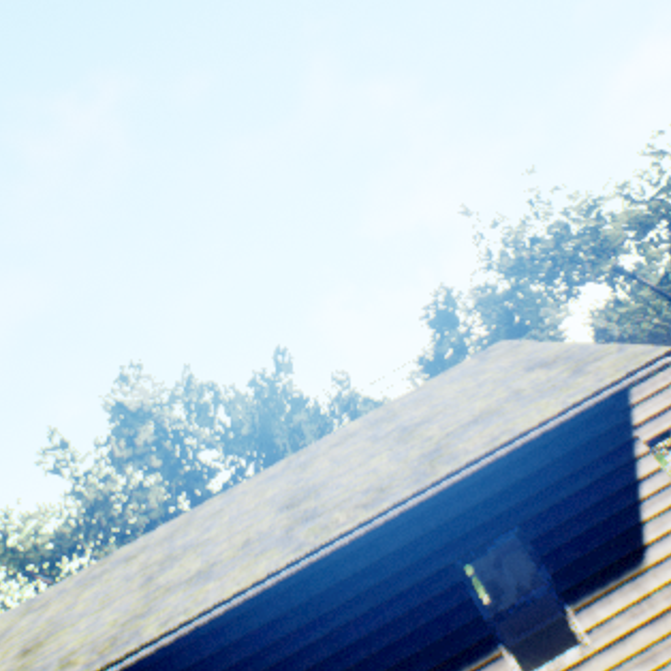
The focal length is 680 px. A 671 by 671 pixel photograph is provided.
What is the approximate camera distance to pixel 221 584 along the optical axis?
9.26m

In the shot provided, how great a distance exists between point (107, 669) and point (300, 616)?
252 cm

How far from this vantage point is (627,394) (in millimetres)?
10280

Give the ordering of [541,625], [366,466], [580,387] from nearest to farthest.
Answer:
[580,387] < [366,466] < [541,625]

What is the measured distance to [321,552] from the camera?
29.0 feet

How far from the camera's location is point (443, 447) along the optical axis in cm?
1005

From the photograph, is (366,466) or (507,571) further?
(507,571)

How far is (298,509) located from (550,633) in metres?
9.72

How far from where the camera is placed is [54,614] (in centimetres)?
1252

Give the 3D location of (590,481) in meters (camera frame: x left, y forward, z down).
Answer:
(-3.45, 10.00, 1.91)

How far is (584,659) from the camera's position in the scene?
9.44 m

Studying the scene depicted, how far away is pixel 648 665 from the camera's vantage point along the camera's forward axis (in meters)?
9.37

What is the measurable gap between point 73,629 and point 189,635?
7.39 feet

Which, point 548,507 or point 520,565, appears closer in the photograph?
point 548,507

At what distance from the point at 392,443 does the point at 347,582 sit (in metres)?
2.62

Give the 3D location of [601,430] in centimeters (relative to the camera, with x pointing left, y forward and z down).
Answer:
(-370, 1018, 124)

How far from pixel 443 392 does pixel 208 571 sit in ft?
18.9

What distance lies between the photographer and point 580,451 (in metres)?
10.1

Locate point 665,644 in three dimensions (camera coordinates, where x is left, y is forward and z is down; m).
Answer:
(-4.04, 9.41, 3.71)

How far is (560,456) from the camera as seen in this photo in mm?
10124

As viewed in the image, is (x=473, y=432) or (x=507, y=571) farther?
(x=507, y=571)

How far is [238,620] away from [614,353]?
6.41m

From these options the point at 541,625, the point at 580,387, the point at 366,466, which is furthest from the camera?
the point at 541,625
